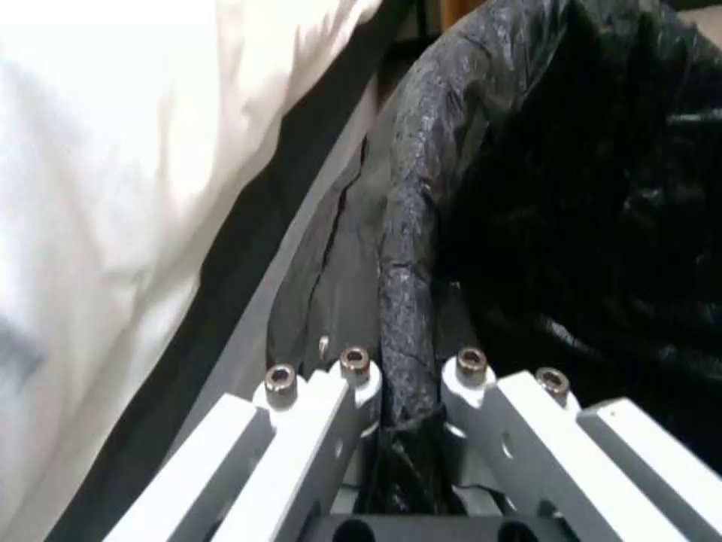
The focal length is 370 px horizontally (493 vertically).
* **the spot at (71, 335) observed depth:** 206 millimetres
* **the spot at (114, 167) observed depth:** 221 millimetres
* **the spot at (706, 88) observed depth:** 144 millimetres
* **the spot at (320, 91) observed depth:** 555 millimetres
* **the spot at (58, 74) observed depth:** 194 millimetres
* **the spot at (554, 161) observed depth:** 167 millimetres
